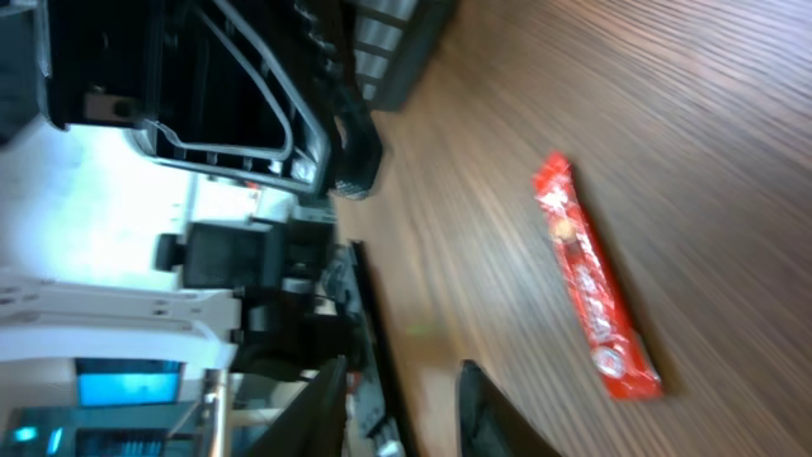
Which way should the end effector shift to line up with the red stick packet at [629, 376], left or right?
Right.
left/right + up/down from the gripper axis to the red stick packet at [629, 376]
4.6 inches right / 3.4 inches down.
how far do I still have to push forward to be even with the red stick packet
About 3.5 inches.
